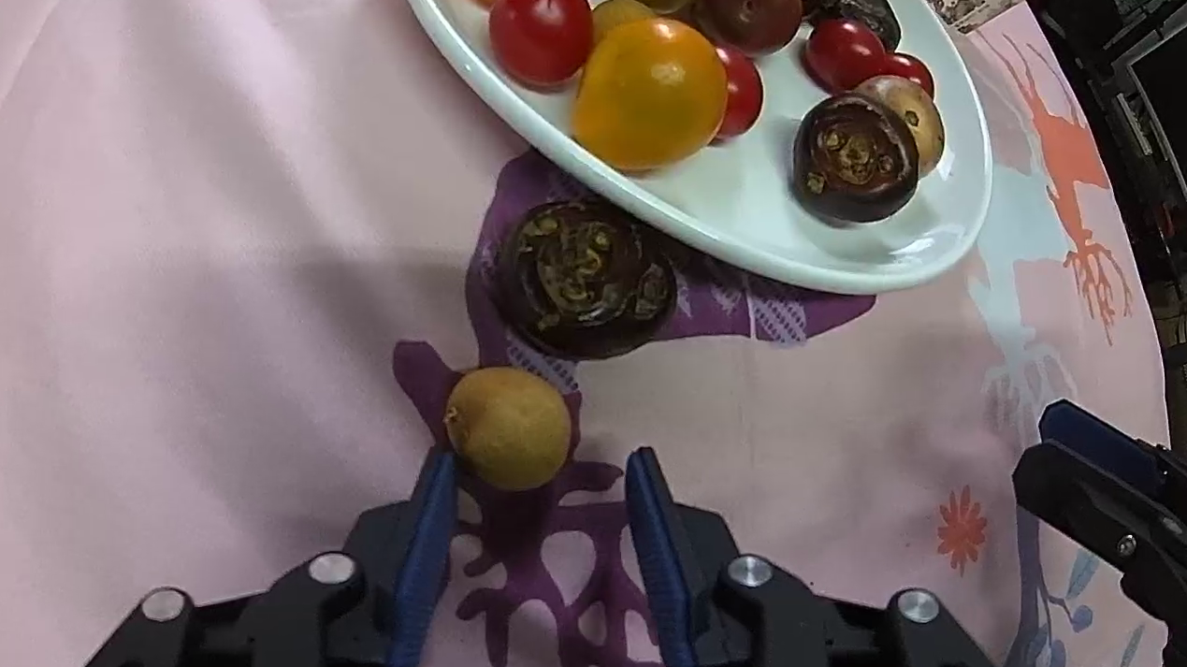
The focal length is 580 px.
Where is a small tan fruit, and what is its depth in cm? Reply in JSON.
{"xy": [504, 420], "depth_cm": 11.9}
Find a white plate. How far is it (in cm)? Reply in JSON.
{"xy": [728, 200], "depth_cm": 16.8}
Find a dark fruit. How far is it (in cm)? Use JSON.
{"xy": [853, 150], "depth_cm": 15.4}
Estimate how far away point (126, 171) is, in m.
0.130
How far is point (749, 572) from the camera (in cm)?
7.5
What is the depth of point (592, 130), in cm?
14.2
